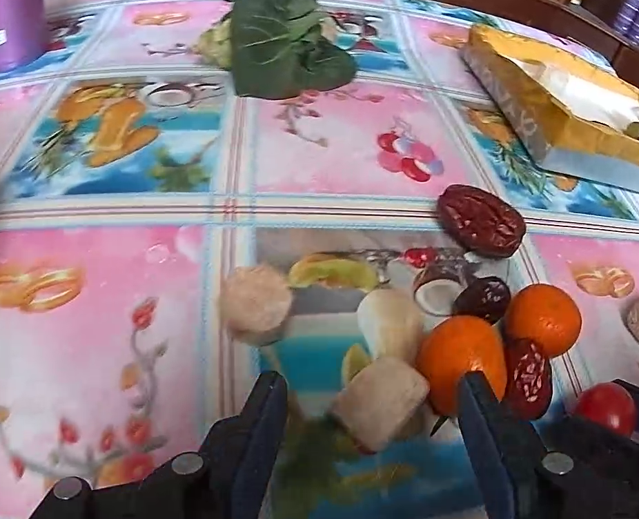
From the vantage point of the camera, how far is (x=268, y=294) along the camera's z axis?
5.81 inches

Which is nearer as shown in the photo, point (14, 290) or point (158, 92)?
point (14, 290)

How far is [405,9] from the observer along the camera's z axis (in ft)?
1.289

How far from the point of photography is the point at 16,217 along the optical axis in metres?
0.172

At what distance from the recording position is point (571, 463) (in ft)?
0.221

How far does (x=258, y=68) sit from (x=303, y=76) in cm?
3.4

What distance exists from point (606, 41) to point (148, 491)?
5.077 feet

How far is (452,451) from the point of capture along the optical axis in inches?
5.29

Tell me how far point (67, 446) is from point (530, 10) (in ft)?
4.792

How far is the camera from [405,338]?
0.162m

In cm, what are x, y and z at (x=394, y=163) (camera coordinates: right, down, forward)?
(4.2, -5.5, 23.3)

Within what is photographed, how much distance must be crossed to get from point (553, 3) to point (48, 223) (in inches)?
56.45

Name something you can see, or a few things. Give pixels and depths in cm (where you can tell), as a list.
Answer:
- orange (460, 366)
- green leafy vegetable (281, 43): 25.1 cm

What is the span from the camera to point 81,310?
149mm

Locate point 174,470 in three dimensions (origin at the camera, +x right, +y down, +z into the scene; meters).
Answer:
(-0.031, 0.042, 0.075)

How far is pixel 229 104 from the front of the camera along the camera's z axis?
0.250m

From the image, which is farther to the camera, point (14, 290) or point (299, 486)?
point (14, 290)
